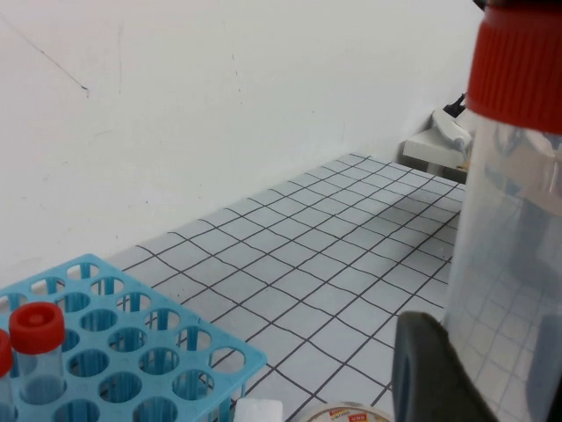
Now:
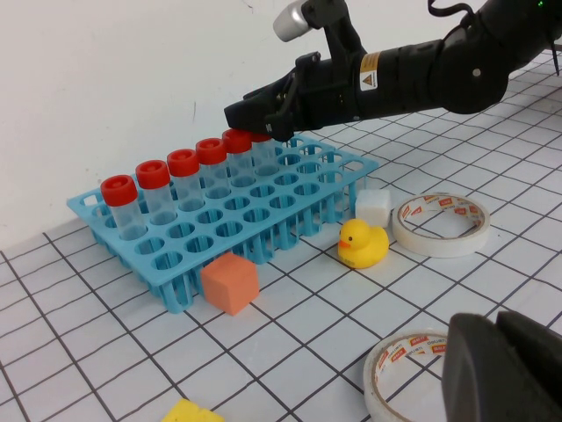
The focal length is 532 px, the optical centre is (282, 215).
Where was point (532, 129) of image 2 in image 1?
[430, 283]
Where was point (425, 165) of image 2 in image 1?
[316, 336]
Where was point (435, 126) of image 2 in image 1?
[318, 266]
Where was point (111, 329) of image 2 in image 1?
out of view
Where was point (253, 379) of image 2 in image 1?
out of view
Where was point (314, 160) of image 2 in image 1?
[168, 344]
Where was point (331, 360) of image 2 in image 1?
out of view
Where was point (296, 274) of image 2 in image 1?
out of view
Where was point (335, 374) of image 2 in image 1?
out of view
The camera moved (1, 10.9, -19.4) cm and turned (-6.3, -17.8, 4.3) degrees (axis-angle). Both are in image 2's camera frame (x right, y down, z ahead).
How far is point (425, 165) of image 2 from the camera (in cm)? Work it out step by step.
In image 1: (316, 336)
Lens distortion: small
Corrected for the turn = (316, 336) rotated by (6.3, 17.8, -4.3) degrees = (496, 272)
Shift in y = 272 - 165 = 107 px
Pixels from centre = 272 - 215 = 57 px
Depth = (focal length * move down - pixels from centre * move ahead) / shift = (532 * 10.9 - 57 * (-19.4)) / 107 = (5798.8 - (-1105.8)) / 107 = 6904.6 / 107 = 64.5 cm
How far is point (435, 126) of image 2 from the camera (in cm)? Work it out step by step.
In image 1: (318, 266)
Lens distortion: small
Corrected for the turn = (318, 266) rotated by (6.3, 17.8, -4.3) degrees = (495, 199)
Shift in y = 199 - 126 = 73 px
Pixels from centre = 199 - 215 = -16 px
Depth = (focal length * move down - pixels from centre * move ahead) / shift = (532 * 10.9 - (-16) * (-19.4)) / 73 = (5798.8 - 310.4) / 73 = 5488.4 / 73 = 75.2 cm
